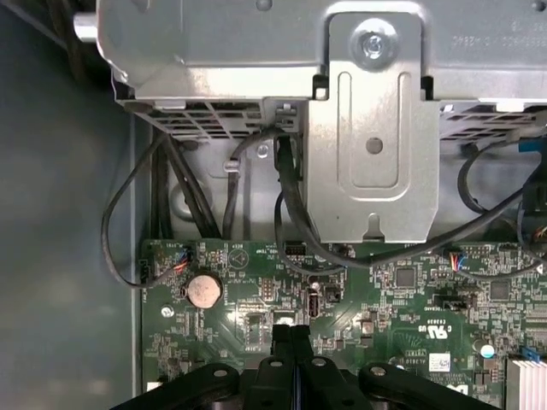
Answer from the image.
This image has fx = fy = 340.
point-to-point distance the coin battery at (203,291)–the green motherboard at (402,299) (millimetres): 121
point-to-point distance pixel (517,233)–pixel (160,191) (millimetres): 220
point-to-point distance pixel (64,157)–pixel (334,257) (millimetres): 124
point-to-point distance pixel (457,318)–pixel (464,346) (millimetres): 18
the coin battery at (203,291) camera range (millimetres): 202
the green motherboard at (402,299)/pixel (64,157) farther from lens: green motherboard at (402,299)
pixel (517,233) observed depth (millimetres): 198
camera depth of pixel (464,346) (millimetres): 207
